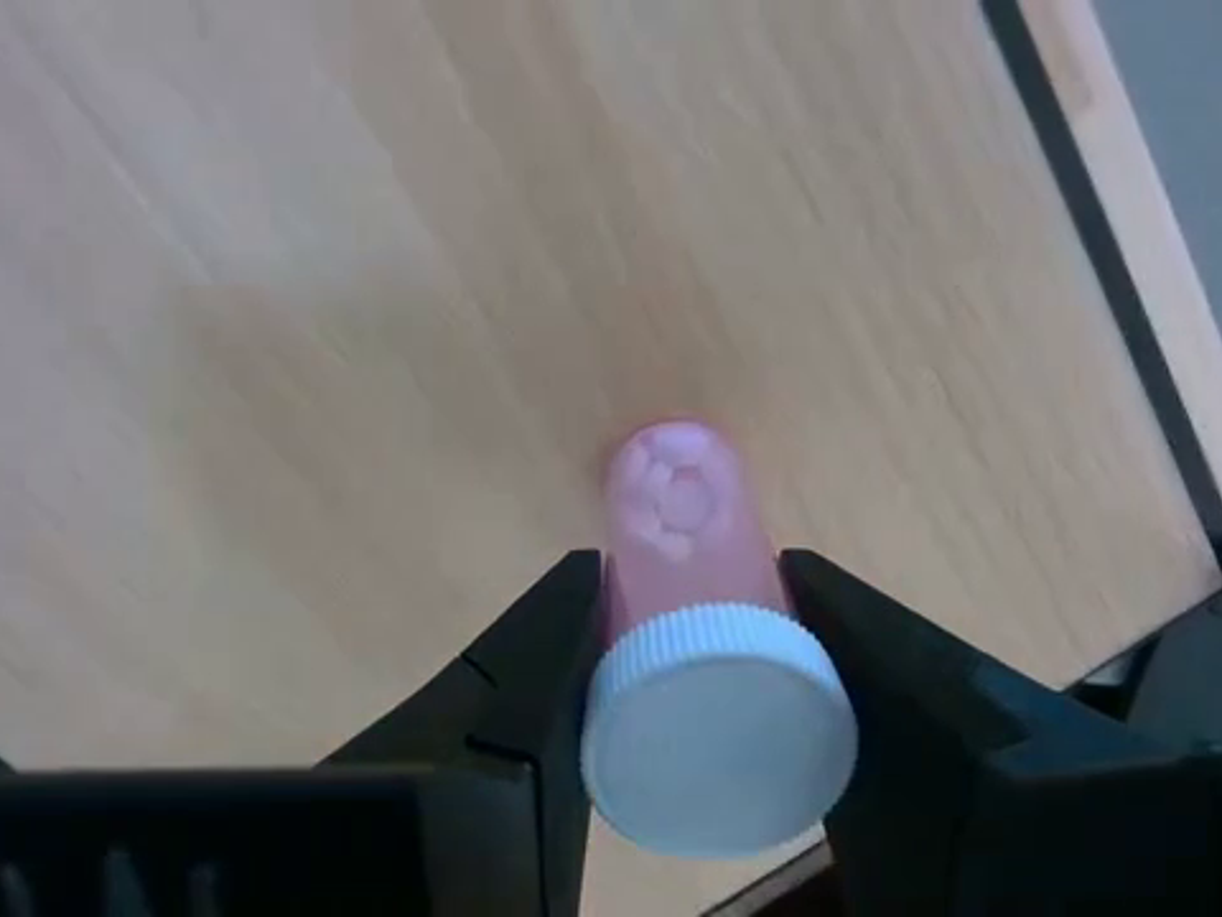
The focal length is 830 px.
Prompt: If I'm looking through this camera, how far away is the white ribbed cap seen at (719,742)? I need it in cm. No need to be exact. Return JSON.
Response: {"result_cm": 7}

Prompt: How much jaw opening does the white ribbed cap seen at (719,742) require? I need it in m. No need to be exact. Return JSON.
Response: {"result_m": 0.02}

